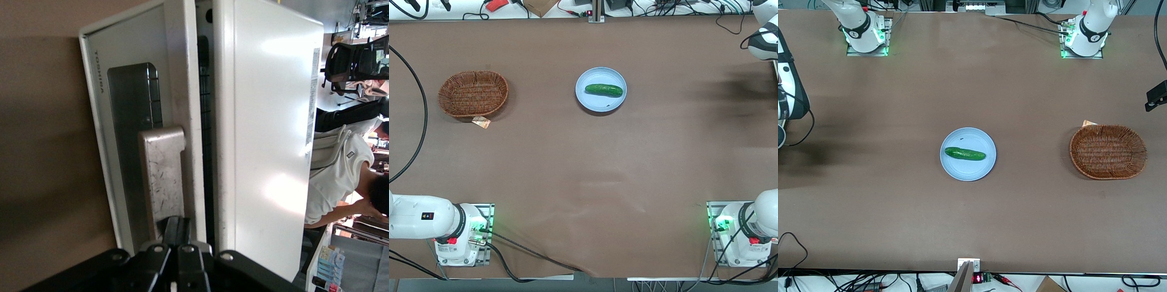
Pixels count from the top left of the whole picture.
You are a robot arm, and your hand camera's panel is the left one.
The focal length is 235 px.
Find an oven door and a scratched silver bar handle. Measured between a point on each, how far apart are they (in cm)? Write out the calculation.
Oven door: pixel (125, 110), depth ≈ 21.5 cm
Scratched silver bar handle: pixel (162, 176), depth ≈ 14.2 cm
Offset in the image plane ≈ 6.8 cm
Depth offset = 21.5 − 14.2 = 7.3 cm
Straight-line distance = √(offset in the image plane² + depth offset²) = √(6.8² + 7.3²) = 10.0 cm
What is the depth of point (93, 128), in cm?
29.6
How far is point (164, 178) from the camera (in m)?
0.144
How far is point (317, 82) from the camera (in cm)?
28.2
